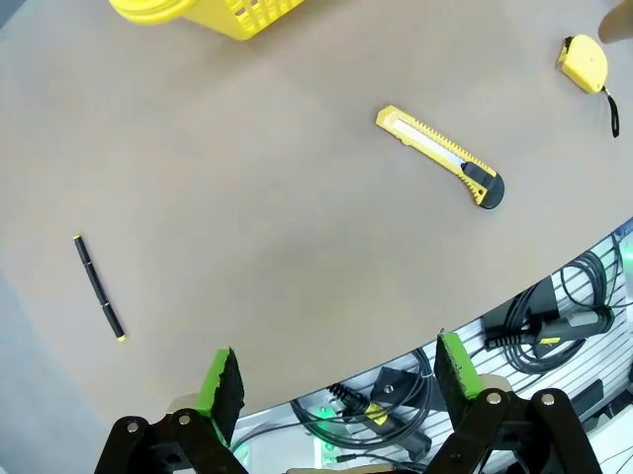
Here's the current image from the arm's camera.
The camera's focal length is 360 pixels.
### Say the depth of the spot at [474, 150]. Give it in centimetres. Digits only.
31.7

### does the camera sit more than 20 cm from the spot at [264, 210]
yes

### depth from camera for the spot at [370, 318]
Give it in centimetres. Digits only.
36.1

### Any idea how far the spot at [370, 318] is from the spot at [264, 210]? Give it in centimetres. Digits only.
15.3

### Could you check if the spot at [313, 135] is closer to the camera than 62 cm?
yes

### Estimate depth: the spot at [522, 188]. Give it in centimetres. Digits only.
32.4

